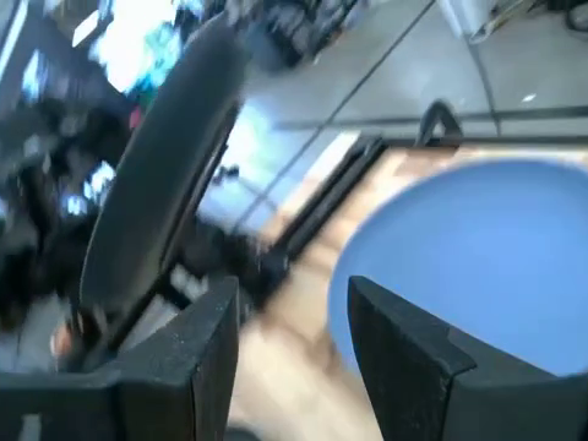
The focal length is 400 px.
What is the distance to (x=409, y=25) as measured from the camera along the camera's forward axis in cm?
339.2

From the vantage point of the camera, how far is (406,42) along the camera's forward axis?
321.6cm

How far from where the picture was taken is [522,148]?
58.4 cm

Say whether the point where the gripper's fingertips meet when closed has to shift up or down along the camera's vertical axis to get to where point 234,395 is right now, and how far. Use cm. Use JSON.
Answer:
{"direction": "down", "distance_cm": 24.5}

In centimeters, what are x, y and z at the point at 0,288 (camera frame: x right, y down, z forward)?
(-22.8, 5.3, 28.9)

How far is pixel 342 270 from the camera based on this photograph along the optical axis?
34.4cm

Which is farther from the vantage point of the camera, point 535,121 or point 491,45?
point 491,45

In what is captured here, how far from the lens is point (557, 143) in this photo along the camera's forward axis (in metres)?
0.549

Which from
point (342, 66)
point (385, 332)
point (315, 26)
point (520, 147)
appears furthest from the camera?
point (315, 26)

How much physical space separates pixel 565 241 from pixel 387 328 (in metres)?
0.220

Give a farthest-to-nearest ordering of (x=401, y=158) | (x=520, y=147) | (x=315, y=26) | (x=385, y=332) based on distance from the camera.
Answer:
(x=315, y=26) > (x=401, y=158) > (x=520, y=147) > (x=385, y=332)

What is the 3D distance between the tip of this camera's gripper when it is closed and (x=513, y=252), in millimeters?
216

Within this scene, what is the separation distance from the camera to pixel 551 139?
56.2 centimetres

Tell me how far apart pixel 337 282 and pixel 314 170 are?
567mm

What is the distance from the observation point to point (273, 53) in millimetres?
4712

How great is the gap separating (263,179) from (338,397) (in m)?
2.706

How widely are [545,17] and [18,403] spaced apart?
9.440 feet

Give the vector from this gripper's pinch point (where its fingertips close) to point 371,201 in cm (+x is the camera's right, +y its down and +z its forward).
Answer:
(13.3, -5.2, 60.5)

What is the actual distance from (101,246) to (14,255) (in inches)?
6.72

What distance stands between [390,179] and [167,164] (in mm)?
601

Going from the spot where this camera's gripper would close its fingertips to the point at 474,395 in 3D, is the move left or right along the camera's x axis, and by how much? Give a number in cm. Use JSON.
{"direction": "right", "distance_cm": 2.4}

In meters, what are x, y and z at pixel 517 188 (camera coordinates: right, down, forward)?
(0.157, -0.023, 0.294)

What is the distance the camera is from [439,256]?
31.0cm

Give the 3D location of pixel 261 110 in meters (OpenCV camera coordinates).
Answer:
(-0.361, -1.186, 4.321)

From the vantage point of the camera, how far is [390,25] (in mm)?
3649

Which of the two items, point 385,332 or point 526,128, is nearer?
point 385,332

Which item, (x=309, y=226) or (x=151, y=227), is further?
(x=309, y=226)
